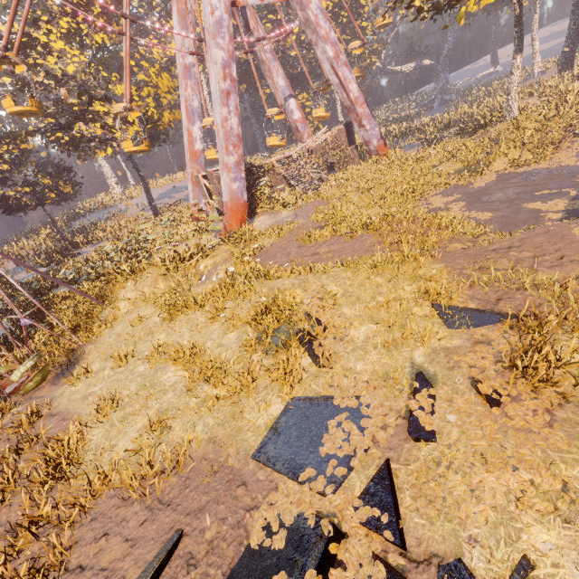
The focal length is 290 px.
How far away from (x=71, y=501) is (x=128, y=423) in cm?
182

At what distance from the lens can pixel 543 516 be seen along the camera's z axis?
317 centimetres

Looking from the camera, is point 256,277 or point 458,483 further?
point 256,277

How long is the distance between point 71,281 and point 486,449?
23472mm

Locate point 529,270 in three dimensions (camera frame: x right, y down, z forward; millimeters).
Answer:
(5594, -453, 6742)

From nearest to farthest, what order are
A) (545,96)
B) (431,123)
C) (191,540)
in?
(191,540), (545,96), (431,123)

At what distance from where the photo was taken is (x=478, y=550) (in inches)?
124

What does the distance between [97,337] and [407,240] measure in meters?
12.2

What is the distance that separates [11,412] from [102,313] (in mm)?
5110

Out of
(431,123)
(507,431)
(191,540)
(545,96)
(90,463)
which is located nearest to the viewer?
(507,431)

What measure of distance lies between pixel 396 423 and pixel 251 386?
294 cm

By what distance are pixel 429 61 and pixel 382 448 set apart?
7250cm

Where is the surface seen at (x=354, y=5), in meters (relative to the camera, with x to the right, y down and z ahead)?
(9.00, -39.46, 40.28)

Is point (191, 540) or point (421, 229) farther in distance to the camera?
point (421, 229)

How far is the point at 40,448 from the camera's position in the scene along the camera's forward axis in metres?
6.89

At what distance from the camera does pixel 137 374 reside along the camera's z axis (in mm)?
8414

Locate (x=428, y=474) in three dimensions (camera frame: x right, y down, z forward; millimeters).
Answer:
(1868, 2489, 3895)

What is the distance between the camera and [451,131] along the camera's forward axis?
89.2ft

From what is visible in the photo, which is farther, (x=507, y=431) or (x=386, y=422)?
(x=386, y=422)

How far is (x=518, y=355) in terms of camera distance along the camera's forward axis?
193 inches

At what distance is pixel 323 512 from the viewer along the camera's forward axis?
156 inches

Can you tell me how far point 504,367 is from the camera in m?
4.74

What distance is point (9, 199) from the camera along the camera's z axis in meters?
27.8
